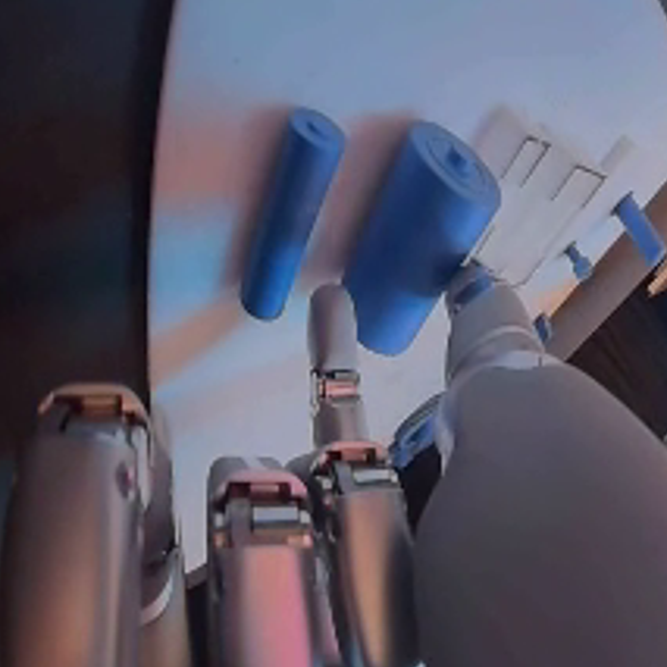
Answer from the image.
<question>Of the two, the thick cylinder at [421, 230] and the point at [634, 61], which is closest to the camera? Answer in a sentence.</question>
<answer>Of the thick cylinder at [421, 230] and the point at [634, 61], the one in front from the camera's view is the thick cylinder at [421, 230].</answer>
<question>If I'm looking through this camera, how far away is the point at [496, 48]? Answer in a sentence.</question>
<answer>The point at [496, 48] has a depth from the camera of 11.1cm.</answer>
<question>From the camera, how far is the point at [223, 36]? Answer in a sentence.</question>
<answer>Along the camera's viewing axis, the point at [223, 36] is 7.8cm out.</answer>
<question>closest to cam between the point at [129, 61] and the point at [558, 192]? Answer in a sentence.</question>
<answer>Between the point at [558, 192] and the point at [129, 61], the nearer to the camera turns out to be the point at [129, 61].</answer>
